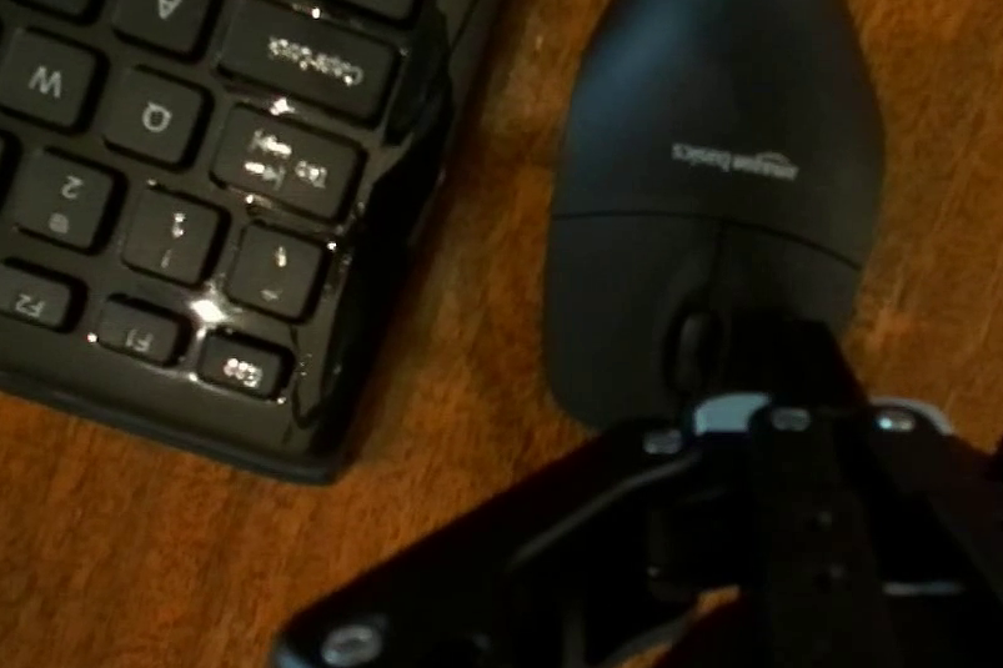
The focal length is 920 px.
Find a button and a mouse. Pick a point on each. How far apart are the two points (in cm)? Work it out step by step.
Button: at (786, 275), depth ~ 16.3 cm
Mouse: at (717, 96), depth ~ 15.7 cm
Gap across the image ~ 3.3 cm
Depth gap = 16.3 - 15.7 = 0.6 cm
Straight-line distance = sqrt(gap across the image**2 + depth gap**2) = sqrt(3.3**2 + 0.6**2) = 3.4 cm
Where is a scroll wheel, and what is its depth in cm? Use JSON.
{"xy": [696, 347], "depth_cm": 16.6}
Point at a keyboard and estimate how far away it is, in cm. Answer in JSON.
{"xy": [61, 81], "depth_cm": 15.8}
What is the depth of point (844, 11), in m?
0.173
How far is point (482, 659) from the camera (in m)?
0.086
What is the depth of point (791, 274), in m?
0.163
